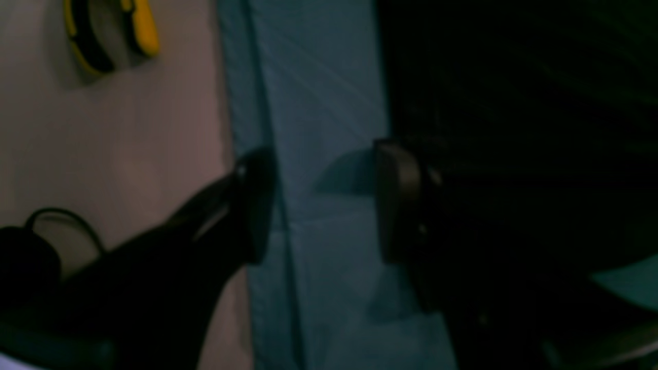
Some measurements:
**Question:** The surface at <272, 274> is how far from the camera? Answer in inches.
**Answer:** ~7.9 inches

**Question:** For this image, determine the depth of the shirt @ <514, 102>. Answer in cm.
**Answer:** ~20.0 centimetres

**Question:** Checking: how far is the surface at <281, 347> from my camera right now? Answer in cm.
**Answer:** ~20.2 centimetres

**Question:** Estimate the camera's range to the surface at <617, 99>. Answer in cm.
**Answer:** ~20.1 centimetres

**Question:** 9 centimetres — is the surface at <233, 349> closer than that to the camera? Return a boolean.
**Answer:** False

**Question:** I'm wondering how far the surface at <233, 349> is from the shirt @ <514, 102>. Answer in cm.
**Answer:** ~27.1 centimetres

